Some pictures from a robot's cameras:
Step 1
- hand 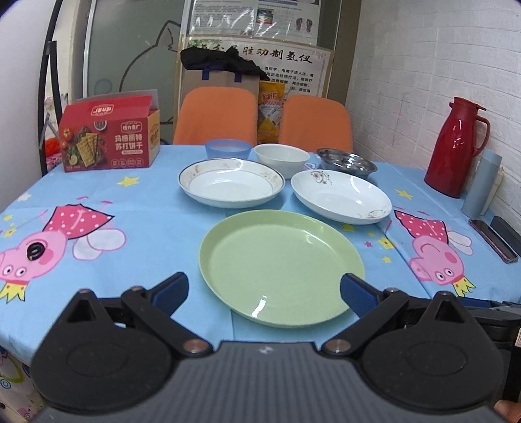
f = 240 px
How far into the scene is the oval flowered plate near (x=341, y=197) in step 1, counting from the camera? I'd say 44.6 cm.
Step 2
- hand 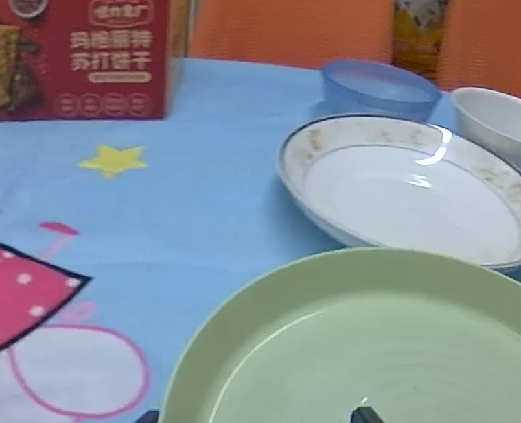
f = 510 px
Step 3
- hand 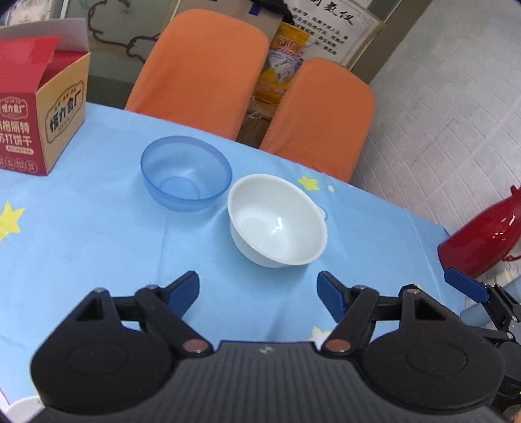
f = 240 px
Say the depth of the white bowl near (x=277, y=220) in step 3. Approximately 30.6 cm.
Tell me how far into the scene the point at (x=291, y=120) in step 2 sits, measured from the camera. 42.2 cm, roughly.
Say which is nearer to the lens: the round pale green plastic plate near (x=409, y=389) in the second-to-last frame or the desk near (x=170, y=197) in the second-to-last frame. the round pale green plastic plate
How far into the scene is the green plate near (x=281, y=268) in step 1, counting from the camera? It's 26.9 cm away.
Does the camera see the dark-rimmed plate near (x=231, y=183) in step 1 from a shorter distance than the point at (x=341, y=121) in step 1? Yep
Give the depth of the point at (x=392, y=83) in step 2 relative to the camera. That's 44.9 cm.
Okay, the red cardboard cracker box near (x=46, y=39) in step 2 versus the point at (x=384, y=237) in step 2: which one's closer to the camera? The point at (x=384, y=237) in step 2 is in front.
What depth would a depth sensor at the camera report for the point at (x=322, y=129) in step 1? Somewhere near 108.2 cm.
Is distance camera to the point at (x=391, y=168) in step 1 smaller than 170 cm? Yep
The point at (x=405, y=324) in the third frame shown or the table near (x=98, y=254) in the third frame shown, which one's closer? The point at (x=405, y=324) in the third frame shown, by the look of it.
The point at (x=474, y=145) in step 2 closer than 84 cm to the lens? Yep
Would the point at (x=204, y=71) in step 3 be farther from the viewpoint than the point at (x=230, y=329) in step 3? Yep
